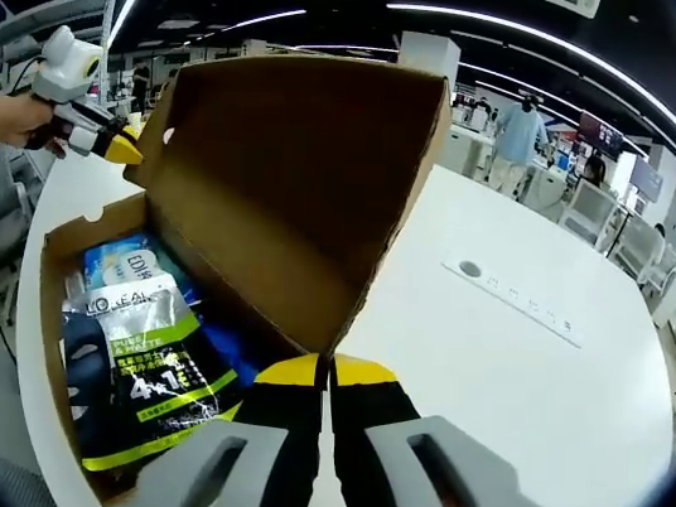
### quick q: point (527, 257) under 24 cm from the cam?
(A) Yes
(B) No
(B)

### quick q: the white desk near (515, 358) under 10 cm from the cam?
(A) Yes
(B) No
(B)

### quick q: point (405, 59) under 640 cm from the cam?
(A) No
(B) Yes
(B)

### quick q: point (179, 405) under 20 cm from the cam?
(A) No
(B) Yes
(B)

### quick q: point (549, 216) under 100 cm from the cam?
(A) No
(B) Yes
(A)

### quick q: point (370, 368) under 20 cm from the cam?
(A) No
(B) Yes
(B)

